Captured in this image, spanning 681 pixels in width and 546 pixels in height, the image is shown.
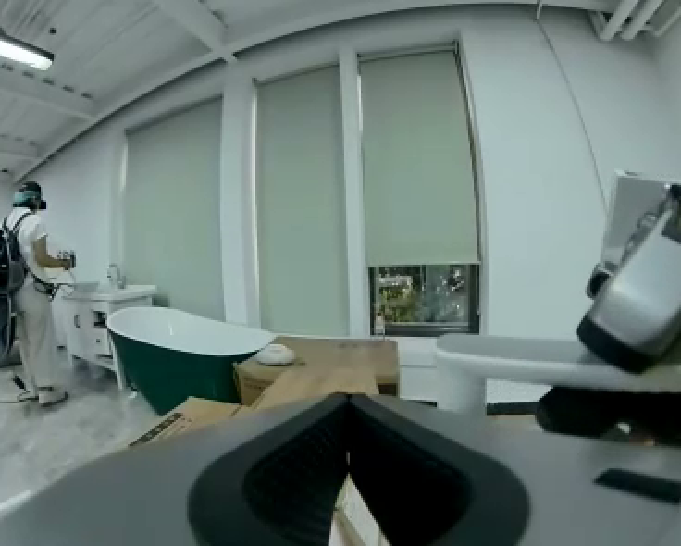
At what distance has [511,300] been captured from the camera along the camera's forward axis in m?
1.57

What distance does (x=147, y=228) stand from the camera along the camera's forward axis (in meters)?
2.42

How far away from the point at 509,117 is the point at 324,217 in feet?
4.61

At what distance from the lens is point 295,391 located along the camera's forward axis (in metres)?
0.76

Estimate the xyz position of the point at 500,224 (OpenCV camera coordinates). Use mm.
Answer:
(969, -284, 1546)

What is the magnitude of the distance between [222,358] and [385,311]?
1.15 meters

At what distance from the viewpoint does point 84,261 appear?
2.67m

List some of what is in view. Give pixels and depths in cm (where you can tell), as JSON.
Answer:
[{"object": "green tub", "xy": [185, 341], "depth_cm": 183.8}, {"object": "dustpan", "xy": [576, 361]}]

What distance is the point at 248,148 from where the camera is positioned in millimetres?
2027

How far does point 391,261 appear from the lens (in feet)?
6.12

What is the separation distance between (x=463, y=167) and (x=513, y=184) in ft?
1.12

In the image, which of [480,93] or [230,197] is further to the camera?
[230,197]

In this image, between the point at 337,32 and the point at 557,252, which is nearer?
the point at 557,252

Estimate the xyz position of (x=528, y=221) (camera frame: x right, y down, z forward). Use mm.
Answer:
(1139, -304, 1496)

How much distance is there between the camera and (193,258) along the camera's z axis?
227.1cm

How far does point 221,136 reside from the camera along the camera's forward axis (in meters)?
2.13

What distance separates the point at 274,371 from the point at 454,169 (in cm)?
160.9

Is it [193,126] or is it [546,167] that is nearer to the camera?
[546,167]
